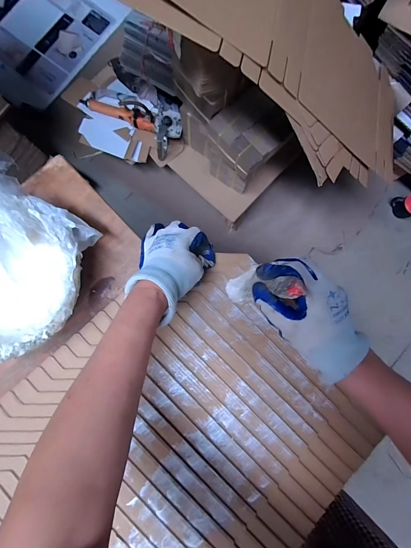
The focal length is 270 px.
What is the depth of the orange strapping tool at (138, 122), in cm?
98.3
